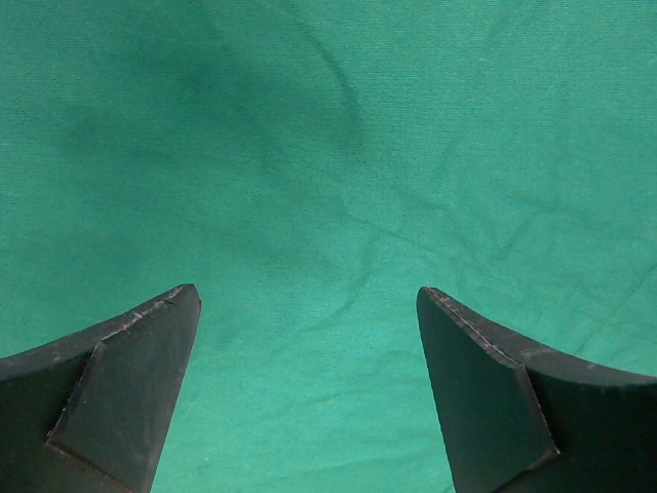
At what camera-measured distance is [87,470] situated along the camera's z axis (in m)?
0.082

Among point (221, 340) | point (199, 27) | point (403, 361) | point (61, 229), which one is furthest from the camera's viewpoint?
point (403, 361)

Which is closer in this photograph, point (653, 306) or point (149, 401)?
point (149, 401)

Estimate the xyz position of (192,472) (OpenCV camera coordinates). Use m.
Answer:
(-0.101, 0.174, 0.313)

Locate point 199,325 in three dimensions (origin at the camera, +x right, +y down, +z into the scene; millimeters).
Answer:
(-75, 46, 248)

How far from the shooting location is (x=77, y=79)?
0.586 feet

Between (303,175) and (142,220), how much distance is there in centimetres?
8.9

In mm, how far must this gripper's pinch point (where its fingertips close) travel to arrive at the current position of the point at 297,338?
119

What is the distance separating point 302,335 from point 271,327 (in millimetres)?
21

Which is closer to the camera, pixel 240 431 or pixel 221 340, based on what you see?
pixel 221 340

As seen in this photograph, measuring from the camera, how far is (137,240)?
218mm

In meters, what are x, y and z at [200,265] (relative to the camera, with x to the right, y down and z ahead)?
(-0.068, 0.009, 0.229)

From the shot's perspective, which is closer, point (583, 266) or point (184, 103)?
point (184, 103)

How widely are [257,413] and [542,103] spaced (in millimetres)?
265

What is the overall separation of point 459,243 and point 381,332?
0.076 metres

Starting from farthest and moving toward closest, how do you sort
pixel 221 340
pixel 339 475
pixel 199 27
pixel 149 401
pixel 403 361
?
pixel 339 475, pixel 403 361, pixel 221 340, pixel 199 27, pixel 149 401

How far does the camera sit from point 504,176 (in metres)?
0.223

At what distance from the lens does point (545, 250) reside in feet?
0.819

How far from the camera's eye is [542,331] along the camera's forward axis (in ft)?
0.927

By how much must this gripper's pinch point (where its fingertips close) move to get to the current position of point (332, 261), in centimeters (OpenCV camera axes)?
(1.2, -1.0, 8.8)

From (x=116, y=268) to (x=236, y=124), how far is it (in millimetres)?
106

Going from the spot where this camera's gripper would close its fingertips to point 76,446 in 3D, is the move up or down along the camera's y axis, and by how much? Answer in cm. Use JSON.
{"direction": "down", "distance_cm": 2.2}

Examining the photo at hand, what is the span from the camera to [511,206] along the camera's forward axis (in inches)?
9.18

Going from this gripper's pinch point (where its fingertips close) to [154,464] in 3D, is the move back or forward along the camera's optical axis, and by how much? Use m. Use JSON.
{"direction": "back", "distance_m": 0.035}

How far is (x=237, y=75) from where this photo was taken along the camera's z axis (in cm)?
18.5

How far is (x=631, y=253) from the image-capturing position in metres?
0.259

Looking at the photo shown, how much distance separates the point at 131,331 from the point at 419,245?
17.6 centimetres
